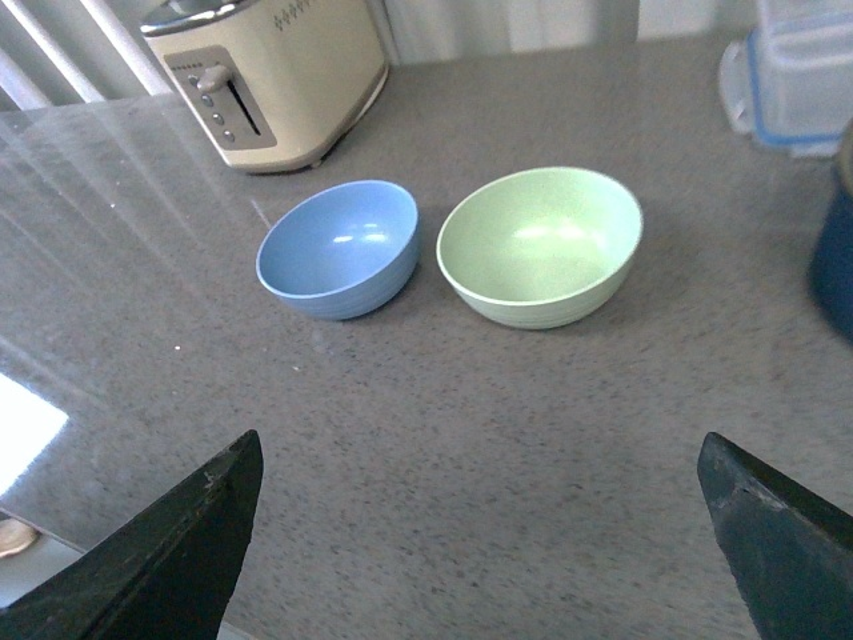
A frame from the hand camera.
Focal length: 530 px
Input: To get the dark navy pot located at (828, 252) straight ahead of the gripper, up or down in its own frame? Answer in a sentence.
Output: Go down.
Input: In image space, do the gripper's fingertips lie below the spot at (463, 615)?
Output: No.
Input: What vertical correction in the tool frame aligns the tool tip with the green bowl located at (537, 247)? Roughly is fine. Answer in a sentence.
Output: Move the gripper 77 mm down.
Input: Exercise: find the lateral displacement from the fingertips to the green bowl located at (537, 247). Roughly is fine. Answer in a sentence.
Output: It's 73 mm to the right.
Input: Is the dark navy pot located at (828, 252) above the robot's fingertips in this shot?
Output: Yes.
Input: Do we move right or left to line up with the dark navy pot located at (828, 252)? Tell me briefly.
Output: Right!
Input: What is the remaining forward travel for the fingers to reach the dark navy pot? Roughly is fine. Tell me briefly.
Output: Something like 193 mm.
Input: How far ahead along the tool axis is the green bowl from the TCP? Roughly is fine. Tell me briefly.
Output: 295 mm forward.
